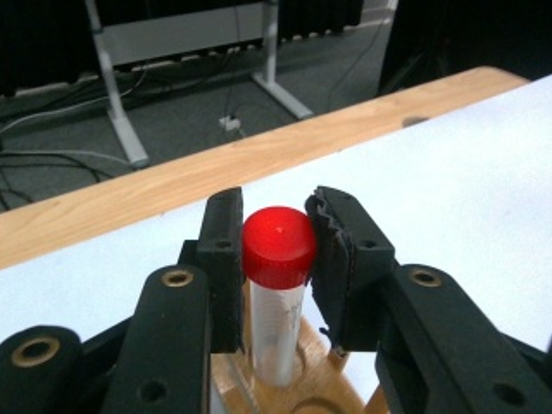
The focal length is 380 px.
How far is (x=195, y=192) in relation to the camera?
37.7 centimetres

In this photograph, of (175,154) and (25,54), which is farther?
(25,54)

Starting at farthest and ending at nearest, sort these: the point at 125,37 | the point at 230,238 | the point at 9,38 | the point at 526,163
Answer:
1. the point at 9,38
2. the point at 125,37
3. the point at 526,163
4. the point at 230,238

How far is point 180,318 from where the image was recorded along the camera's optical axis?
6.0cm

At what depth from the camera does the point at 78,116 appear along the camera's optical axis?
163.0 centimetres

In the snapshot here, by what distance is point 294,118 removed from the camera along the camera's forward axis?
1.66m

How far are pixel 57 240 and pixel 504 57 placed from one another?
1314 millimetres

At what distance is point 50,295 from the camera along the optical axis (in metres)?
0.26

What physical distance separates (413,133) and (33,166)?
1421 millimetres

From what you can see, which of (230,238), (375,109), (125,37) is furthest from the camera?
(125,37)

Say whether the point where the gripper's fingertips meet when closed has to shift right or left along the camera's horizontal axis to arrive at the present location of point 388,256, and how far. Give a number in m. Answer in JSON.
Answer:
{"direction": "right", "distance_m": 0.023}

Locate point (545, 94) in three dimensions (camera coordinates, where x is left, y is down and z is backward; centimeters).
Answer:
(-35.8, -15.1, -53.0)

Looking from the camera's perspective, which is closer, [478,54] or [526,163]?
[526,163]

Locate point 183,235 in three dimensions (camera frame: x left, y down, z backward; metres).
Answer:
(0.078, 0.024, -0.309)

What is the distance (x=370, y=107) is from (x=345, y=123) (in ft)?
0.19

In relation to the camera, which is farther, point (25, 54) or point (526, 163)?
point (25, 54)

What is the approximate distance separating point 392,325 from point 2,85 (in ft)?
6.95

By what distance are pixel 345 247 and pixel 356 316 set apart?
0.01m

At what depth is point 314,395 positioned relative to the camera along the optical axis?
13.9 centimetres

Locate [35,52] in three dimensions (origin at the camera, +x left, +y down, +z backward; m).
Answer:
(1.119, -0.720, -1.643)

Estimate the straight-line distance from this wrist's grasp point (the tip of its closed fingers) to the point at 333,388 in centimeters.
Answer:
7.0

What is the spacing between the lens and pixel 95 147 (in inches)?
57.41

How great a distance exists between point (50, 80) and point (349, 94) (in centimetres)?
146.3

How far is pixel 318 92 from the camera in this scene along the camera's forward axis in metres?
1.86

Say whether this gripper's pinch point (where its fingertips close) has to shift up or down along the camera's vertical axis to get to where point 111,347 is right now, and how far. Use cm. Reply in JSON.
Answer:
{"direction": "down", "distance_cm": 1.8}

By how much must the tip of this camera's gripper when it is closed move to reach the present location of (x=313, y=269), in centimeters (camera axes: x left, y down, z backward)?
(-1.0, 0.8, 1.7)

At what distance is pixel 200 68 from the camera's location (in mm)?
2023
